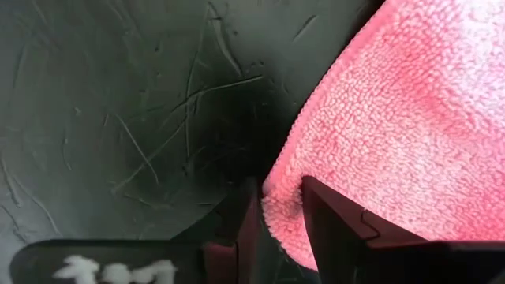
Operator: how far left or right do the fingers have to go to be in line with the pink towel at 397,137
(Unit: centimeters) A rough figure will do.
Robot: 5 centimeters right.
